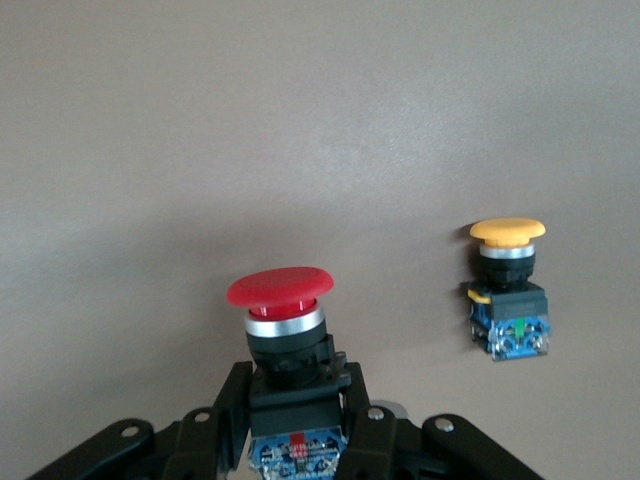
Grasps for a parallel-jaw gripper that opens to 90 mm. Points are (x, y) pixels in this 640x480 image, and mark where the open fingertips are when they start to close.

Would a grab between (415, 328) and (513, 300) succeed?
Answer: No

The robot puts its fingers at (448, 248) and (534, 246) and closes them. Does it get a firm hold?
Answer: Yes

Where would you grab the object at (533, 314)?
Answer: [[447, 291], [539, 277]]

